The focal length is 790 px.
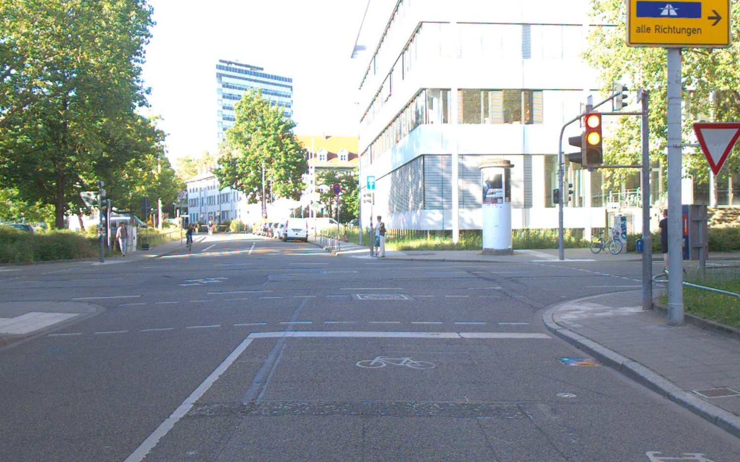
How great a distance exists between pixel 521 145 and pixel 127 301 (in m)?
34.1

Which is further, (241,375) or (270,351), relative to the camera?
(270,351)

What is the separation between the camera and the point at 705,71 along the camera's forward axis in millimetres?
36757

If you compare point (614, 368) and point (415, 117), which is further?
point (415, 117)

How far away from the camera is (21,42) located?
101 feet

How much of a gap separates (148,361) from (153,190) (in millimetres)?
48935

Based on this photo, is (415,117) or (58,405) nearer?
(58,405)

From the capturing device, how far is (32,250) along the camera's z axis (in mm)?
34759

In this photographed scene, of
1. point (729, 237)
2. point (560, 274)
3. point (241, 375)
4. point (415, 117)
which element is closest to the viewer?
point (241, 375)

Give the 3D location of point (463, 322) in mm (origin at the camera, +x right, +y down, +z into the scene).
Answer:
(1490, 1386, 12591)

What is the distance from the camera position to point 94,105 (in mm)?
37112

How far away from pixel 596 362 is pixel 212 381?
443cm

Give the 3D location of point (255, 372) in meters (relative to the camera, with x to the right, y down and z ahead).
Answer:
(-1.20, 1.42, 8.42)

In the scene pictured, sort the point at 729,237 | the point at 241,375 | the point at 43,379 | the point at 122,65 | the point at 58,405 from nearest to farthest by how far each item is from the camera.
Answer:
the point at 58,405 < the point at 241,375 < the point at 43,379 < the point at 122,65 < the point at 729,237

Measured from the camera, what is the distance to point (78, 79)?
39622 mm

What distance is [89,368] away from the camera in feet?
30.3

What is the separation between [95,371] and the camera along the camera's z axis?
9.05 metres

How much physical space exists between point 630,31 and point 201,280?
47.9ft

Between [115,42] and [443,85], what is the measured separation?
795 inches

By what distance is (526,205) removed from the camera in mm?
47603

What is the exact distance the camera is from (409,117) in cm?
5290

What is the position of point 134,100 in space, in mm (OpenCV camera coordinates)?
(-10997, -5849, 37620)

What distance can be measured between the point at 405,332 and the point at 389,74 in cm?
5346
